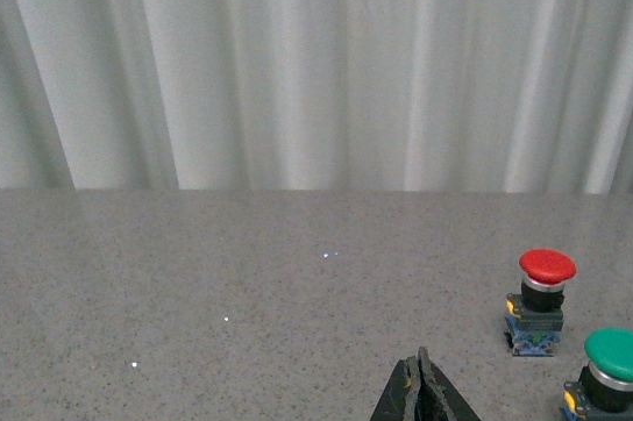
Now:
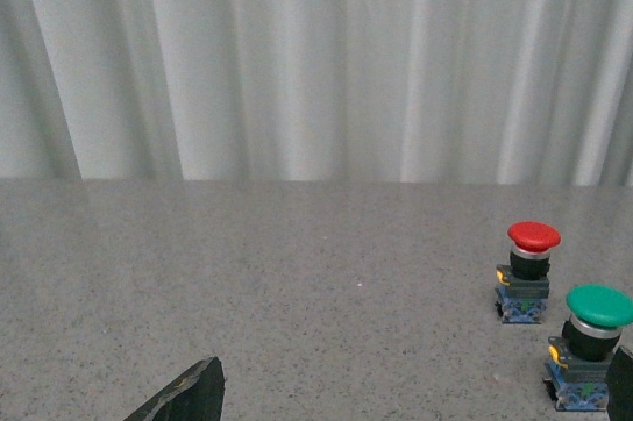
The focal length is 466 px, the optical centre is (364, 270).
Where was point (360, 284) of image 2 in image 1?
[362, 310]
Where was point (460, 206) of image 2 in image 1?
[466, 218]
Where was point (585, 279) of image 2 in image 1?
[599, 303]
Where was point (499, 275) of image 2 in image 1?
[510, 305]
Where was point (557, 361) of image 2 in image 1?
[574, 411]
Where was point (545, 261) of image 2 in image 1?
[559, 293]
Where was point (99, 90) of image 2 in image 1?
[90, 97]
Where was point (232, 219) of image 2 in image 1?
[229, 233]
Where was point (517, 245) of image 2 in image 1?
[529, 277]
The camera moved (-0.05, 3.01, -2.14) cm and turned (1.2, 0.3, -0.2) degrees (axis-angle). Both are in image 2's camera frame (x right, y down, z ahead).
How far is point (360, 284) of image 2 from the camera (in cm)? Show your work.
Match in image 1: (362, 310)
Lens distortion: small
Corrected for the turn = (362, 310) rotated by (-1.2, -0.3, 0.2) degrees = (359, 320)
Shift in y = 320 - 284 = 36 px
Pixels from centre = 320 - 270 = 50 px
Depth = (focal length * move down - pixels from centre * move ahead) / shift = (466 * 3.01 - 50 * (-2.14)) / 36 = (1402.66 - (-107)) / 36 = 1509.66 / 36 = 41.9 cm
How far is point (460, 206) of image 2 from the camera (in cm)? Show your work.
Match in image 1: (466, 218)
Lens distortion: small
Corrected for the turn = (466, 218) rotated by (-1.2, -0.3, 0.2) degrees = (463, 228)
Shift in y = 228 - 206 = 22 px
Pixels from centre = 228 - 270 = -42 px
Depth = (focal length * move down - pixels from centre * move ahead) / shift = (466 * 3.01 - (-42) * (-2.14)) / 22 = (1402.66 - 89.88) / 22 = 1312.78 / 22 = 59.7 cm
